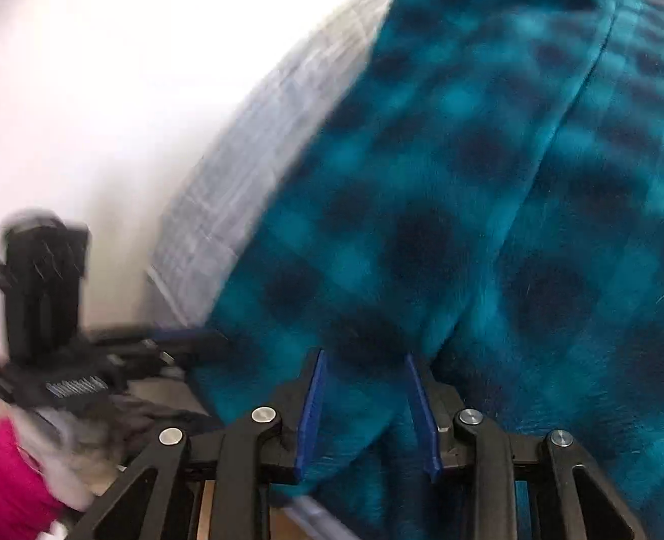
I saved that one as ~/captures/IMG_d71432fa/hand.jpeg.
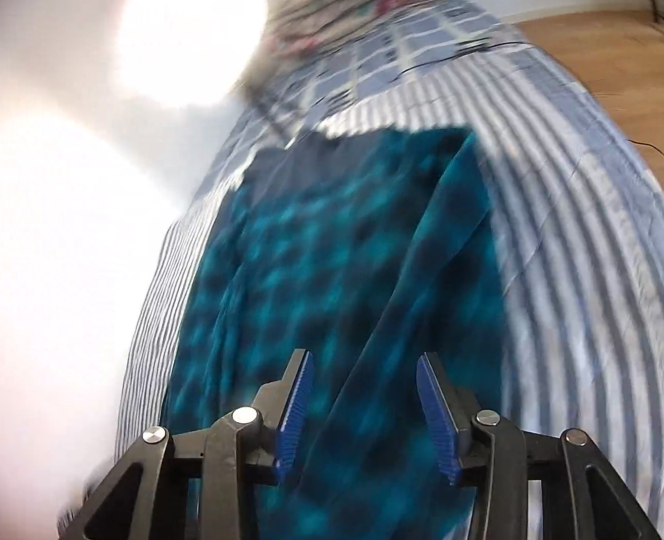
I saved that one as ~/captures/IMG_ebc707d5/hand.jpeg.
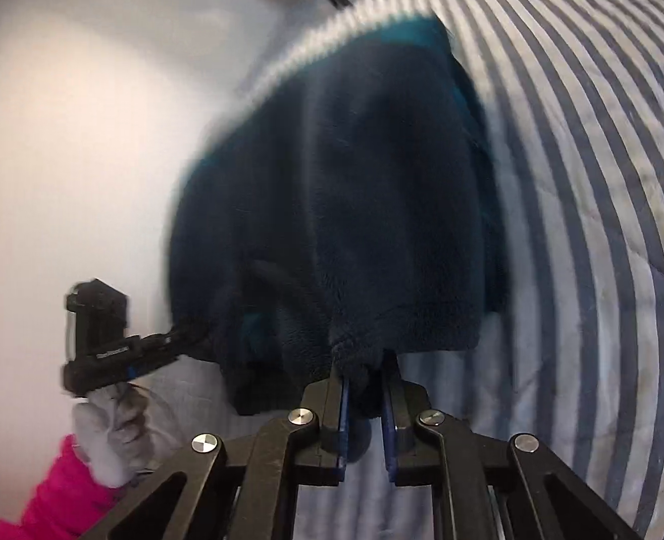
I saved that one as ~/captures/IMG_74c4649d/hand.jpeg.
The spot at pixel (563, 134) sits 0.142 m from the camera.
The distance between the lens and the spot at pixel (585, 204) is 0.126 m.
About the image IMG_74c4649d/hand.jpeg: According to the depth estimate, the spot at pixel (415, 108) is 0.123 m from the camera.
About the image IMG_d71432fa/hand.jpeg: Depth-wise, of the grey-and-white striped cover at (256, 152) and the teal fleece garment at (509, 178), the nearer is the teal fleece garment.
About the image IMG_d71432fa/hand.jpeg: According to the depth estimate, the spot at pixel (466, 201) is 0.130 m from the camera.
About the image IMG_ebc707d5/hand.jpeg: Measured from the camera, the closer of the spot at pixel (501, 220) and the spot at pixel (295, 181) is the spot at pixel (501, 220).
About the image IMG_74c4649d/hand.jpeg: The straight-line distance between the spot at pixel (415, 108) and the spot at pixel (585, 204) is 0.108 m.
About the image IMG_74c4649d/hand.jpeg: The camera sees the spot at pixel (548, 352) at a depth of 0.128 m.
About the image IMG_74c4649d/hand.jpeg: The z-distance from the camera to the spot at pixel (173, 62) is 0.653 m.
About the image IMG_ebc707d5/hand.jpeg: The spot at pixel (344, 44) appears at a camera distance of 0.900 m.
